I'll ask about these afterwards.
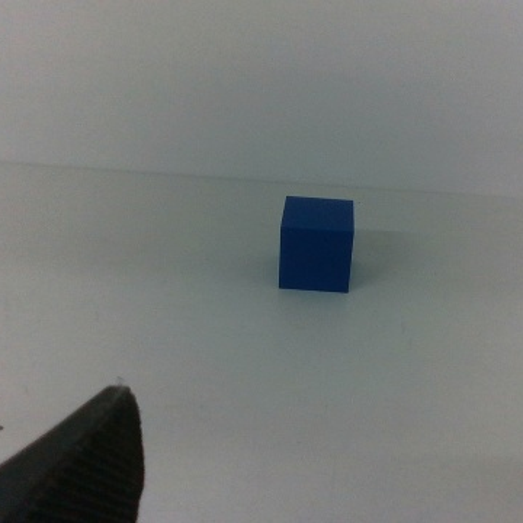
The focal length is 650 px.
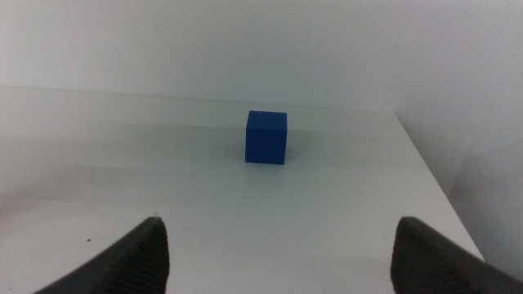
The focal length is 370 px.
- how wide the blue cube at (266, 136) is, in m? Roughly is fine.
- 0.05 m.
